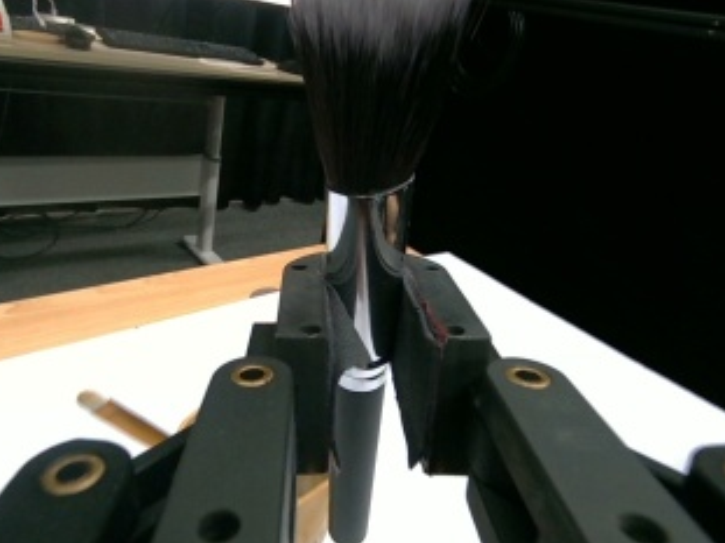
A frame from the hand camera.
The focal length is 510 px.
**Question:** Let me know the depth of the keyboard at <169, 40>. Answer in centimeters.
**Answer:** 133.6 centimeters.

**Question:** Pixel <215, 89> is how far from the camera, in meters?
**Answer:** 1.123 meters.

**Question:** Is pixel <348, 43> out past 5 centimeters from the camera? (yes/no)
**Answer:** Yes.

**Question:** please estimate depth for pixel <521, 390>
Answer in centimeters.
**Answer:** 7.1 centimeters.

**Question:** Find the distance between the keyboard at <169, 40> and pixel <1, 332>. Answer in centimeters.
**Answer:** 121.5 centimeters.

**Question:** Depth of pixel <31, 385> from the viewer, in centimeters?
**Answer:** 30.1 centimeters.

